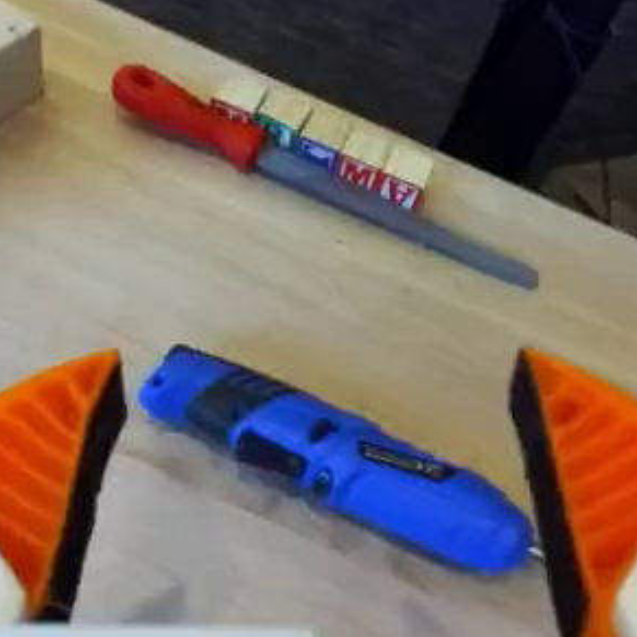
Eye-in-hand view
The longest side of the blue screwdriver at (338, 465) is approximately twenty centimetres.
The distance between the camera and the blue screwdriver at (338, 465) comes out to thirty-eight centimetres.
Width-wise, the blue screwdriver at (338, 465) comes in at five centimetres.
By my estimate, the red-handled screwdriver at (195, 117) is fifty-two centimetres from the camera.
